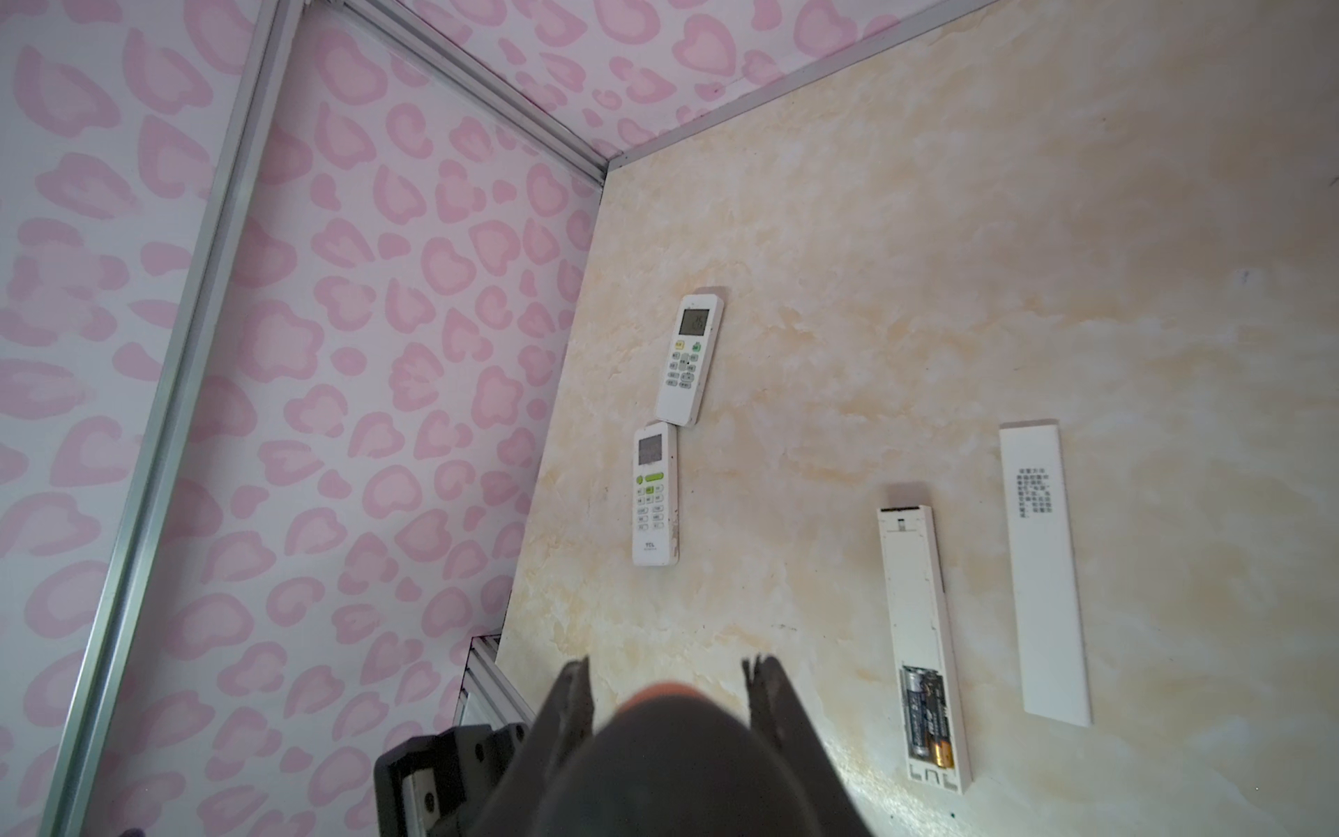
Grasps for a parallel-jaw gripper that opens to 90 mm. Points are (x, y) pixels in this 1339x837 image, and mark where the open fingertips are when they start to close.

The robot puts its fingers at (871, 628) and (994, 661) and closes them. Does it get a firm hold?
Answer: Yes

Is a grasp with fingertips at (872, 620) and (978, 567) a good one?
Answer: Yes

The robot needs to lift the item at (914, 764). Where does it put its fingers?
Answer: [[885, 631], [972, 639]]

